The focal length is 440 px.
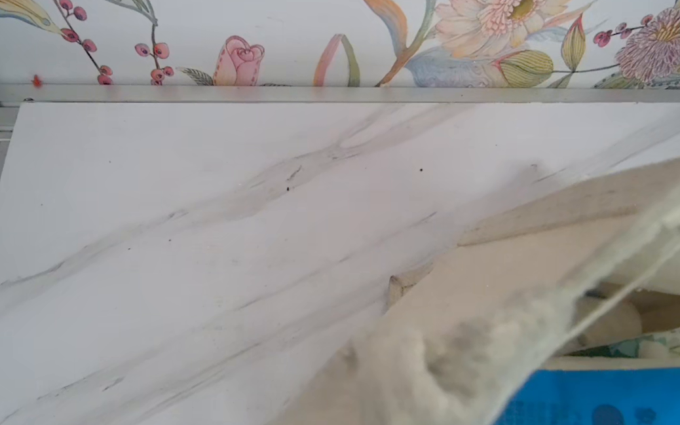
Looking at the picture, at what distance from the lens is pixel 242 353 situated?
33.1 centimetres

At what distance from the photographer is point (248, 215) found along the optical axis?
1.284 feet

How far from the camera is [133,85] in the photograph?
1.509 feet

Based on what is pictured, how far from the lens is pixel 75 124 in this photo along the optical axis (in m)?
0.417

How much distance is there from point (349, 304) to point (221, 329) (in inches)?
4.18

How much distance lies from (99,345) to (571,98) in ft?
1.727

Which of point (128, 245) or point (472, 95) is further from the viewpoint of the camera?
point (472, 95)

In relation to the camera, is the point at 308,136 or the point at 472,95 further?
the point at 472,95

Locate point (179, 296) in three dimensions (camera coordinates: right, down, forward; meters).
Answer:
(-0.132, 0.064, 0.346)

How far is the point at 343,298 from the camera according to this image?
0.365m

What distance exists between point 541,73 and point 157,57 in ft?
1.343

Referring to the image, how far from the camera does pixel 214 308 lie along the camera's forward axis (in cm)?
34.5

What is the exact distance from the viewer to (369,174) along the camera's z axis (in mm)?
430

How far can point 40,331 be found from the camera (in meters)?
0.318

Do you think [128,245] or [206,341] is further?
[128,245]

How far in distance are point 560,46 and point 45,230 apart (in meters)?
0.527

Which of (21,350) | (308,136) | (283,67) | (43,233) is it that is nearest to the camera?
(21,350)

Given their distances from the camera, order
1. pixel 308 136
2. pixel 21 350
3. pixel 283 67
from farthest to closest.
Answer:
pixel 283 67, pixel 308 136, pixel 21 350

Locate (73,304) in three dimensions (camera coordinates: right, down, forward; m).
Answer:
(-0.215, 0.069, 0.331)

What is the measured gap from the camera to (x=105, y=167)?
396mm

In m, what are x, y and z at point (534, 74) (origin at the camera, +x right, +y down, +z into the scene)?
(0.209, -0.139, 0.521)

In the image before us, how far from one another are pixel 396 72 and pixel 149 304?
1.110 ft

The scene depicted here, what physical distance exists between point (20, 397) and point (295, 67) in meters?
0.374
